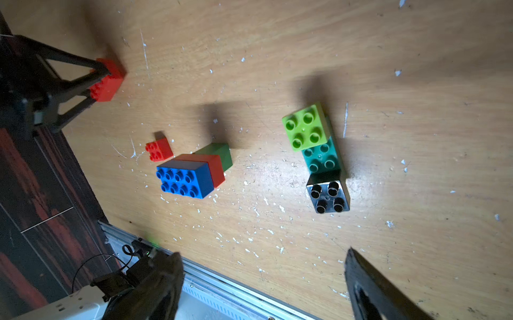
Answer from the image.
In the gripper's camera frame, the direction toward the lime brick at pixel x=304, y=127 is up.
To reach the black brick at pixel x=328, y=196, the hand has to go right.
The in-plane displacement between the gripper axis and the teal bar at pixel x=322, y=159 amounts to 2 in right and 0 in up.
The forward offset of the lime brick at pixel x=304, y=127 from the gripper's fingertips along the approach axis is 3 in.
The lateral correction needed for the lime brick at pixel x=304, y=127 is to the right.
